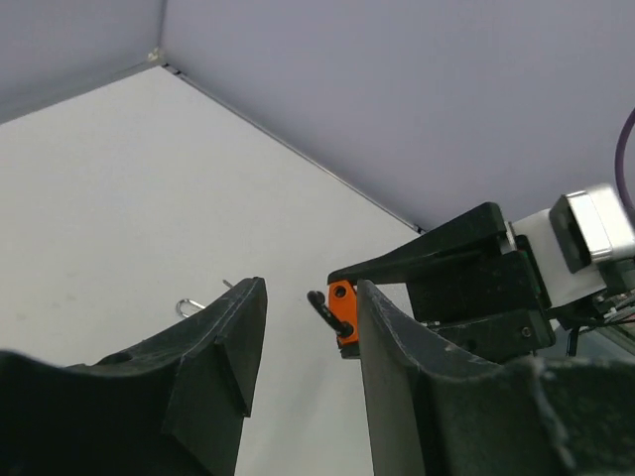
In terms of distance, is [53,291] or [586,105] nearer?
[53,291]

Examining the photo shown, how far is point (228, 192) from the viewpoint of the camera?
63.6 centimetres

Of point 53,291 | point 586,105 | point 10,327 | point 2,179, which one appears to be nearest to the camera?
point 10,327

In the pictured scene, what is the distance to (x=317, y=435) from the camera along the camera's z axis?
45.3 cm

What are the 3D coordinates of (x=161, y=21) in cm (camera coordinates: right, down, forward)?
(-32.7, -44.9, 78.1)

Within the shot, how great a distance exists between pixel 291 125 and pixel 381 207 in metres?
0.256

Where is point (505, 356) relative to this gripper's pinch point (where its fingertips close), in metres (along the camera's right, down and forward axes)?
(0.115, 0.053, 0.083)

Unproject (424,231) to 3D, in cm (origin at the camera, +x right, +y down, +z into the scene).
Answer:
(21.8, -2.2, 82.9)

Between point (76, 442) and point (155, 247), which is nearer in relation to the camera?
point (76, 442)

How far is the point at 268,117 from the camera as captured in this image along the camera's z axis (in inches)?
32.48

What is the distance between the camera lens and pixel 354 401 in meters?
0.500

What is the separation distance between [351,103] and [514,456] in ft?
2.488

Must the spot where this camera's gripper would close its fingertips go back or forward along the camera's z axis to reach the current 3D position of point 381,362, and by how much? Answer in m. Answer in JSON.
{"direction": "back", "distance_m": 0.074}

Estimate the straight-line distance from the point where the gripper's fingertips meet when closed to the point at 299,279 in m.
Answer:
0.438

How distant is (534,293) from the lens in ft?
0.776

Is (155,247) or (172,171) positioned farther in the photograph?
(172,171)

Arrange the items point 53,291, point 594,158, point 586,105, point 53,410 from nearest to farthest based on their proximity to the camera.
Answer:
point 53,410 → point 53,291 → point 586,105 → point 594,158

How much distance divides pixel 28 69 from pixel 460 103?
68.5 cm

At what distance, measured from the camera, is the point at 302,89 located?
75.8 centimetres

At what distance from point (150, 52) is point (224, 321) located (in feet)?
2.883

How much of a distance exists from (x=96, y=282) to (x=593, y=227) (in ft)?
1.589

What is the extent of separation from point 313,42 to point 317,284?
43.7 centimetres

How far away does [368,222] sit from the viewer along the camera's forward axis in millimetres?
740

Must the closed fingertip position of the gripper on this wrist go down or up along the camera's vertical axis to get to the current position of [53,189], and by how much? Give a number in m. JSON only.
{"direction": "up", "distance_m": 0.085}

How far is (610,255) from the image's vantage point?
20.1 cm

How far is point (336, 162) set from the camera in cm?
82.6

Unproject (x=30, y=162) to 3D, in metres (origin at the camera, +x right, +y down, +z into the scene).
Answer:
(-0.392, -0.107, 0.516)
